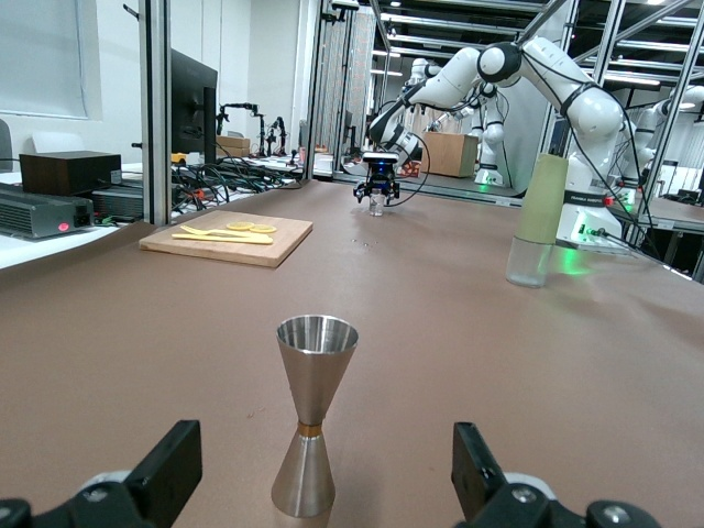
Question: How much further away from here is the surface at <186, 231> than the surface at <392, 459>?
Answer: 474 mm

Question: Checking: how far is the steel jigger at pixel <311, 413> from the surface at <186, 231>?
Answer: 634 mm

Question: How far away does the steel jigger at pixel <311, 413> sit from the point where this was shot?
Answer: 249 mm

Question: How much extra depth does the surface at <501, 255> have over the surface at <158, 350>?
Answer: 569 mm

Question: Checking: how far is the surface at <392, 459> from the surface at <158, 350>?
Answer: 255 mm

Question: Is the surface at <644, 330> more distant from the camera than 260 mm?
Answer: Yes

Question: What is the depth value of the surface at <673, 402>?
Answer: 442 mm

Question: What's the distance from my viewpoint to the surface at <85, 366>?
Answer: 383 mm

